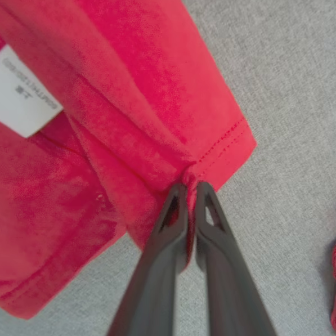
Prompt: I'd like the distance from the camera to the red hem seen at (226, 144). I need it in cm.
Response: 13.1 cm

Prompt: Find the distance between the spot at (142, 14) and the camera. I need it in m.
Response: 0.104 m

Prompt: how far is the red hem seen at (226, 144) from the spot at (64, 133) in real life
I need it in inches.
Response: 2.8 in

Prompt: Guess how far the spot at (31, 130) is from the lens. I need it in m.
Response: 0.106 m

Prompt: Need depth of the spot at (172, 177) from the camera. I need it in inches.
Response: 4.7 in

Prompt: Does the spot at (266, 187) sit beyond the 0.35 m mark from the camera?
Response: No

